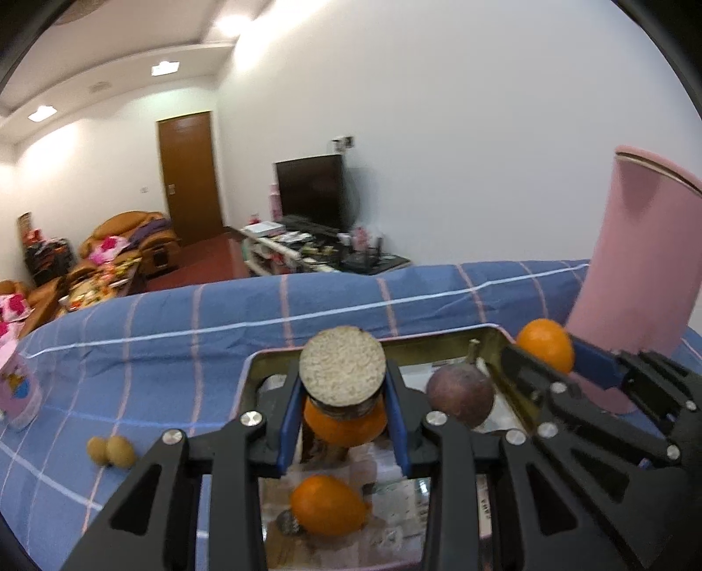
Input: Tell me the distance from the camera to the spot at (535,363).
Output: 9.7 centimeters.
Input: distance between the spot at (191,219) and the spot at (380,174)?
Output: 346.1 centimeters.
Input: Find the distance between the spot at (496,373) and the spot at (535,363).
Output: 12.2 centimeters.
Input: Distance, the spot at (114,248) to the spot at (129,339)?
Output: 330.3 centimeters.
